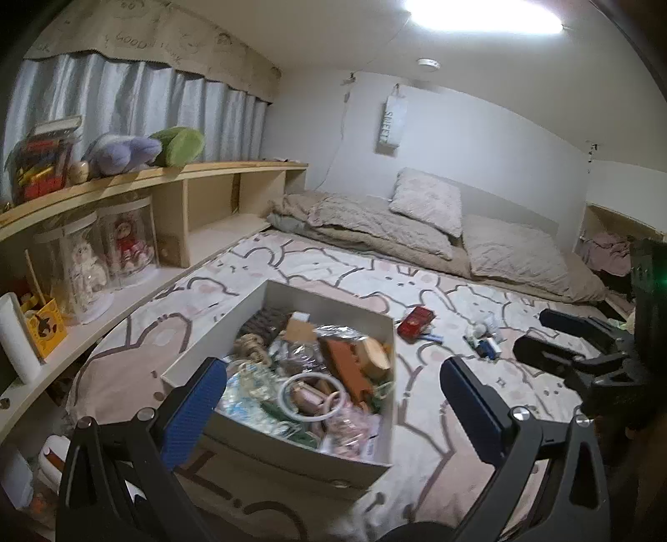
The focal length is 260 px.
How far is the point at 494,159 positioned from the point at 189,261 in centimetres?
160.2

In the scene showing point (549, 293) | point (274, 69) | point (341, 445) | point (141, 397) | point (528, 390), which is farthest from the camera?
point (274, 69)

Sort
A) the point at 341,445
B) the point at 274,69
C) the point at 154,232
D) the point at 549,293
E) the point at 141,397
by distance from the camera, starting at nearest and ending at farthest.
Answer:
the point at 341,445 < the point at 141,397 < the point at 154,232 < the point at 549,293 < the point at 274,69

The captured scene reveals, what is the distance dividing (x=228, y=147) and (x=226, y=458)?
4.228 ft

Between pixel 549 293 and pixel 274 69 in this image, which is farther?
pixel 274 69

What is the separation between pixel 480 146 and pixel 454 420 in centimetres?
145.5

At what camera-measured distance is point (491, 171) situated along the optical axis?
119.1 cm

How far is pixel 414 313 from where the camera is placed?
630 mm

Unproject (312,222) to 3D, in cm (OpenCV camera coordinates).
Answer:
(-8.3, -27.8, 108.7)

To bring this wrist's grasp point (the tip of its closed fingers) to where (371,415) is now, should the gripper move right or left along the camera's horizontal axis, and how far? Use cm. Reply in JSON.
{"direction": "right", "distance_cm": 5.3}

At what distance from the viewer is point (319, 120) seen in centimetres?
128.6

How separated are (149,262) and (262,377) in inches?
20.17

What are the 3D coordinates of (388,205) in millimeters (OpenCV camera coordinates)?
(299, -422, 1266)

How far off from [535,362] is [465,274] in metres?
1.04

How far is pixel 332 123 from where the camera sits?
4.205 ft

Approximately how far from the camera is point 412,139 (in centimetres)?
122.9

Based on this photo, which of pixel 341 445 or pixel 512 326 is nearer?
pixel 341 445

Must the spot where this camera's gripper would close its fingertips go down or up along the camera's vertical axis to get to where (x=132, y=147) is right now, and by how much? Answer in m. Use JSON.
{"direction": "up", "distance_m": 0.286}

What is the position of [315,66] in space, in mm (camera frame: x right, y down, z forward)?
(-95, -1328, 1117)

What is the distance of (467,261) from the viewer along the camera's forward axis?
3.488ft

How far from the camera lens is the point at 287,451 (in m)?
0.21

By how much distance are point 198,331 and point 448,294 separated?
0.79 m

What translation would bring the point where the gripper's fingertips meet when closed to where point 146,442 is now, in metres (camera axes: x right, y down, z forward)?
(-0.054, 0.011, -0.081)

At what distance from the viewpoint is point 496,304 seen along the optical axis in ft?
2.77

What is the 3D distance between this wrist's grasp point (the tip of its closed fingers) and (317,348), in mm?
252

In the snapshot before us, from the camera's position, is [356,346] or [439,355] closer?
[356,346]

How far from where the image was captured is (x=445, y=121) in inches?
44.57
